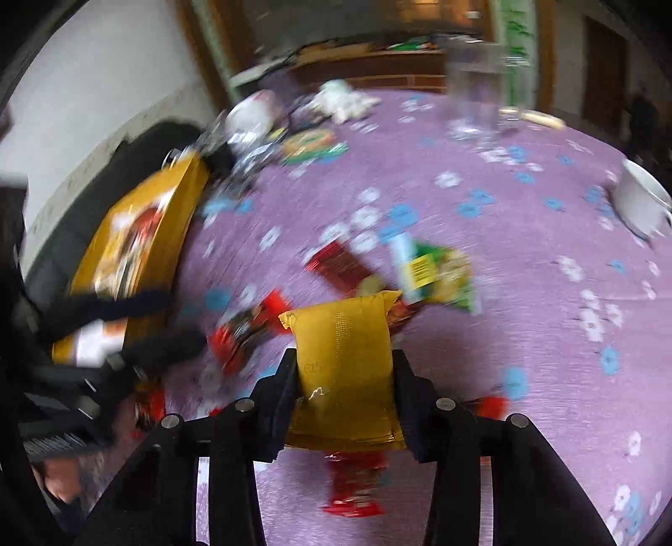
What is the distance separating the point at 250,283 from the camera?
0.648 feet

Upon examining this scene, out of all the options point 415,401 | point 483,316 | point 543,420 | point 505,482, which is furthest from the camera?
point 483,316

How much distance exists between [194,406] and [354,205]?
21.2 cm

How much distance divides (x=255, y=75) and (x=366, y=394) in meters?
1.395

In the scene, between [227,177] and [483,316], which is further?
[227,177]

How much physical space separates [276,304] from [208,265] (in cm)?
10.2

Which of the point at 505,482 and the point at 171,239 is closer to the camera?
the point at 505,482

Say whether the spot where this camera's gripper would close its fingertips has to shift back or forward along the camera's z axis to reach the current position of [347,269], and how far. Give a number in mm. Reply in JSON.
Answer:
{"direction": "forward", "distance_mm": 50}

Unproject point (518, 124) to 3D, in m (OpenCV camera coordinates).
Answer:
(0.290, -0.272, 0.289)

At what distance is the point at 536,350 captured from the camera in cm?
12.5

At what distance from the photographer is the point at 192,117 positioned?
119.4 cm

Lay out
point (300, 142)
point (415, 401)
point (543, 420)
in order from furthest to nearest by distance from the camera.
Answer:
point (300, 142) → point (543, 420) → point (415, 401)

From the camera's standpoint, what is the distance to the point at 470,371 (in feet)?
0.427

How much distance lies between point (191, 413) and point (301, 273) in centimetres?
13.3

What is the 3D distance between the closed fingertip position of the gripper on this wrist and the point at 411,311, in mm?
53

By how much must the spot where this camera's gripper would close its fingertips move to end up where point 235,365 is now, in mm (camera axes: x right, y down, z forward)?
(-71, 13, 24)

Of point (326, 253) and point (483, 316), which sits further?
point (326, 253)

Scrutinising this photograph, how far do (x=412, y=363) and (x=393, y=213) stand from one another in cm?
13.1

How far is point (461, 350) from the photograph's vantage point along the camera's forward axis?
0.455 ft

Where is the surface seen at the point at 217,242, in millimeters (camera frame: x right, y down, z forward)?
(-128, -48, 241)

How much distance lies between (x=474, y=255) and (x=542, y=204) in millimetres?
119

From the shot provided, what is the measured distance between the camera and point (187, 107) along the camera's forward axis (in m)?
1.132

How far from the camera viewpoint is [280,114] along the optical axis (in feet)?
1.324

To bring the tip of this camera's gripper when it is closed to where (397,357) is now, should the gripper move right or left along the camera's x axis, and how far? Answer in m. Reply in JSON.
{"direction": "right", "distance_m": 0.022}

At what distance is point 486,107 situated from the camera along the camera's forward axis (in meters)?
0.220

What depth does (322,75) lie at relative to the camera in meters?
0.823

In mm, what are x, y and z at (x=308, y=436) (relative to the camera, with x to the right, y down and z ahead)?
(-14, 62, 95)
